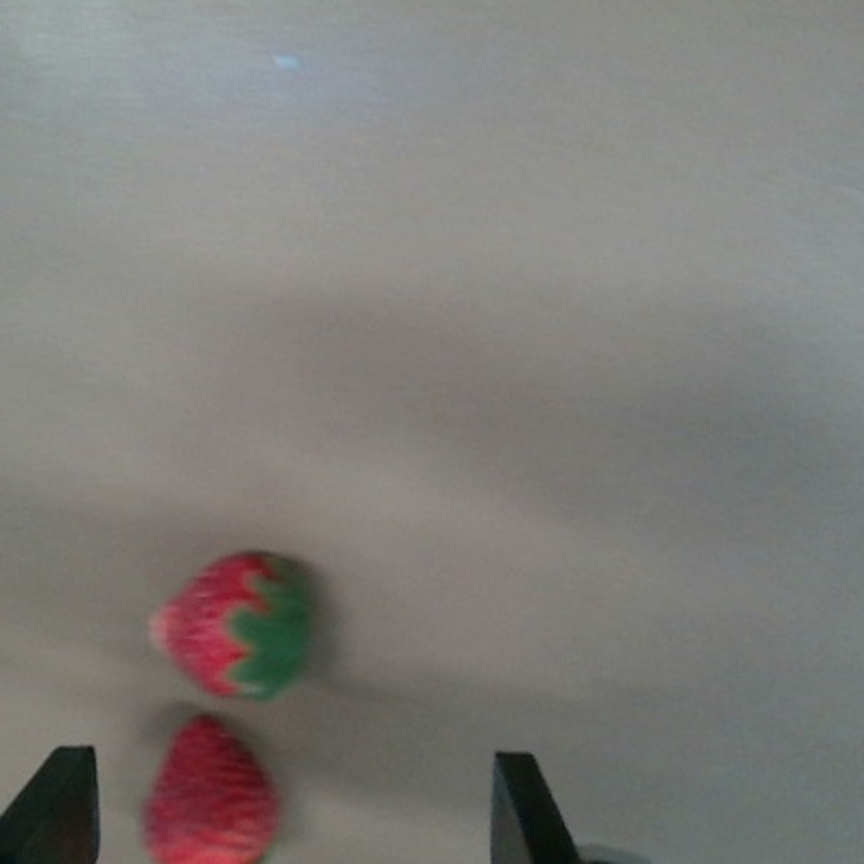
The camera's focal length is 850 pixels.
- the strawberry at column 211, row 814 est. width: 3.1cm.
